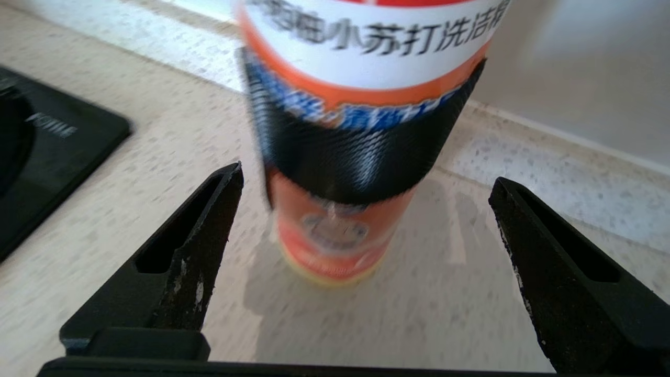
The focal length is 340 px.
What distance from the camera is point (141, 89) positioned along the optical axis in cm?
23.7

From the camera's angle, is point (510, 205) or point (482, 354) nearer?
point (510, 205)

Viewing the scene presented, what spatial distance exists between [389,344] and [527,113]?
0.484 ft

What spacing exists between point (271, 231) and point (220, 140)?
74 mm

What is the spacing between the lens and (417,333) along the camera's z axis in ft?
0.552

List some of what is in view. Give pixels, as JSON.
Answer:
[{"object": "black band", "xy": [361, 131]}]

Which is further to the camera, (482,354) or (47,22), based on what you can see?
(47,22)

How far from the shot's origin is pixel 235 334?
161mm

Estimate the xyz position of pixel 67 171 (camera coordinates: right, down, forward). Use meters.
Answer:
(-0.156, -0.012, 0.194)

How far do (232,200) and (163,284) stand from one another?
0.155ft

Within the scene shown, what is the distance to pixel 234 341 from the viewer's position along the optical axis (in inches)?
6.27

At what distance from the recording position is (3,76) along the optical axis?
0.225m

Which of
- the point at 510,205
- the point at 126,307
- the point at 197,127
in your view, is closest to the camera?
the point at 126,307

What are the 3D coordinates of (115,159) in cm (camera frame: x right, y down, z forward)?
(-13.5, -2.0, 20.6)

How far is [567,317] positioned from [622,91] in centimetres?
14.4

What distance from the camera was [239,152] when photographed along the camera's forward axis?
8.48 inches

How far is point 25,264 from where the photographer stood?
17.0cm

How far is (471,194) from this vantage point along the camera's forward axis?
0.707 feet
